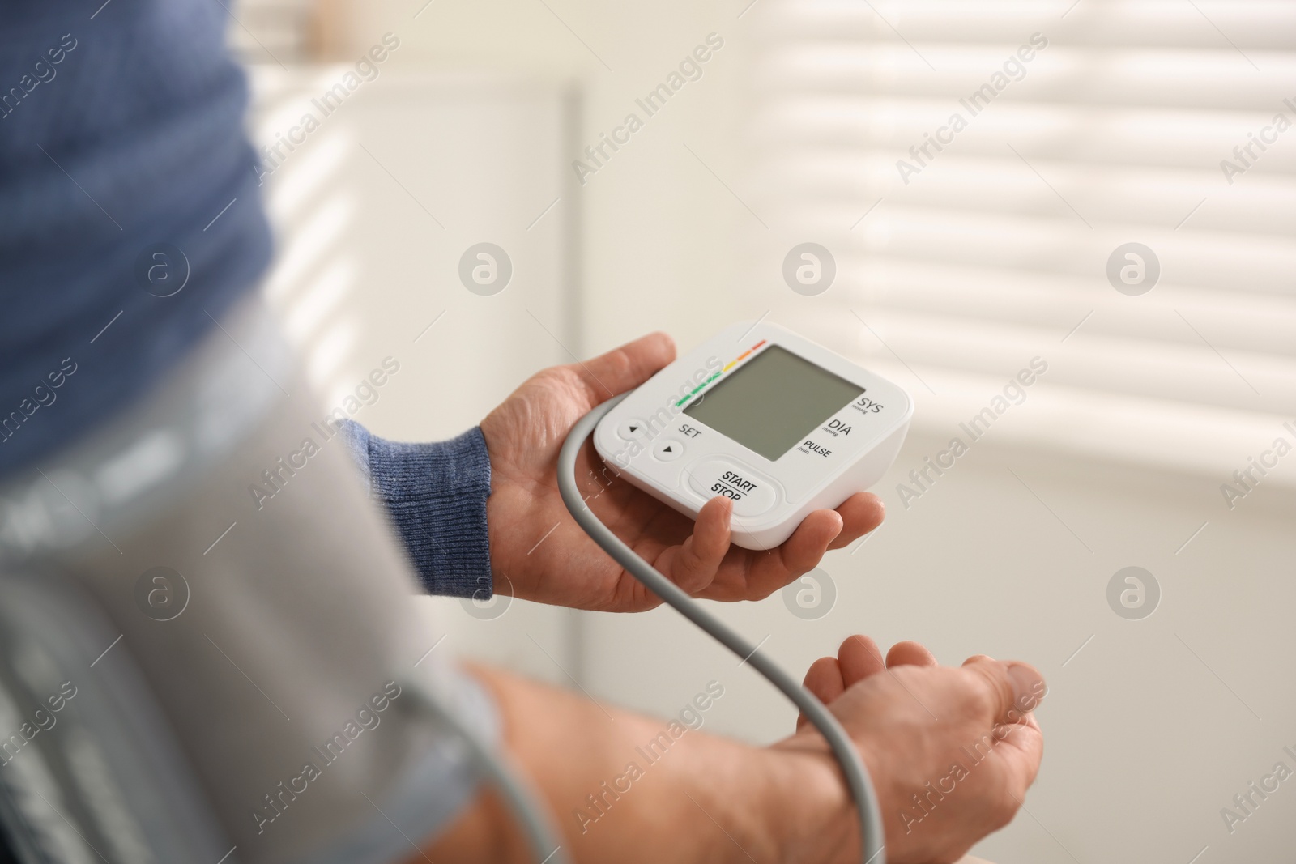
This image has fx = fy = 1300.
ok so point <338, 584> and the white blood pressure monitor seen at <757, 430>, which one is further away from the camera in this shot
The white blood pressure monitor seen at <757, 430>.

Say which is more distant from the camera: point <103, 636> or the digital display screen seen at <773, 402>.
The digital display screen seen at <773, 402>.

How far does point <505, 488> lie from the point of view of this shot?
53.5 centimetres.

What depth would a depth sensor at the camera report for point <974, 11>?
74.1 centimetres.

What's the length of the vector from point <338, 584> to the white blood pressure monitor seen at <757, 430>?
24.4 centimetres.

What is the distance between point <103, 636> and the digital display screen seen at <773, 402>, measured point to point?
29.6 centimetres.

